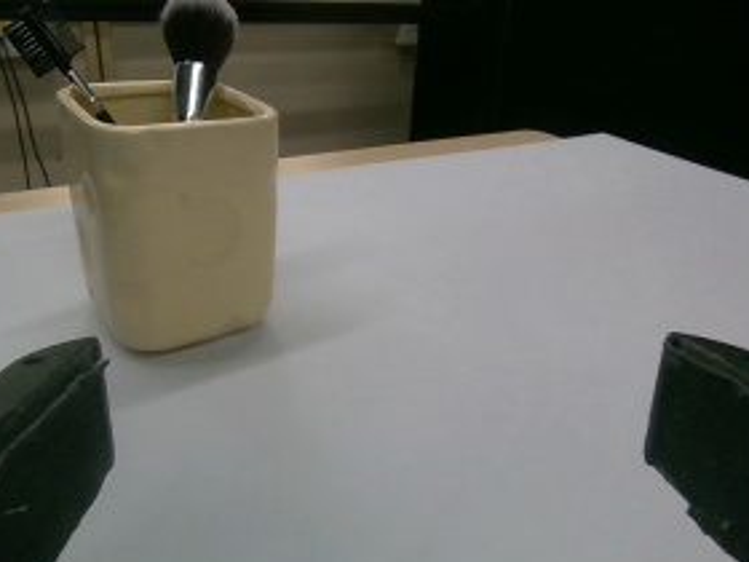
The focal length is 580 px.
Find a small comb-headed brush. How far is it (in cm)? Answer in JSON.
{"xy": [49, 41], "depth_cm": 25.0}
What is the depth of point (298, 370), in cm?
27.7
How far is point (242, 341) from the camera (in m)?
0.29
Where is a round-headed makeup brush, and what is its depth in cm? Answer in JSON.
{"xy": [196, 41], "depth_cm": 27.5}
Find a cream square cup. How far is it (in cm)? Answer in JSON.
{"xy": [172, 218], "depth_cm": 24.0}
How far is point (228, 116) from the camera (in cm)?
28.8
